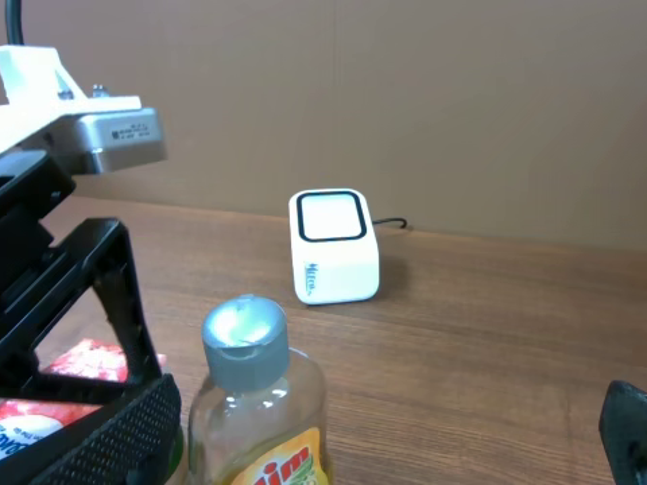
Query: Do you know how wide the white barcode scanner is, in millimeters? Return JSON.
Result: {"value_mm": 90}
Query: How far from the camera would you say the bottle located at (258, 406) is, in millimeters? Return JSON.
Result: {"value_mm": 168}
